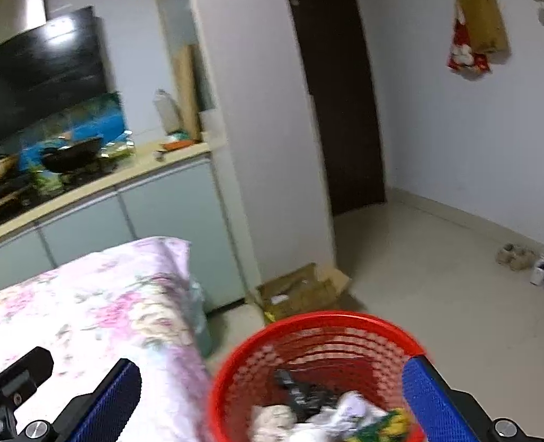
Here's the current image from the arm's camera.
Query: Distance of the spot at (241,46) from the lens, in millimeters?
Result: That's 935 millimeters.
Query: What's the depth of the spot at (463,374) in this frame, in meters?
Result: 0.878 meters or so.
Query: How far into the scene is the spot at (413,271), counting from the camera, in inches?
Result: The spot at (413,271) sits about 59.3 inches away.
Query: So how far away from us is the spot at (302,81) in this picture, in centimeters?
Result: About 104.5 centimeters.
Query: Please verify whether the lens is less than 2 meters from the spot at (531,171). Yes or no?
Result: yes
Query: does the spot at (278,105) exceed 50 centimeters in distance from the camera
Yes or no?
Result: yes
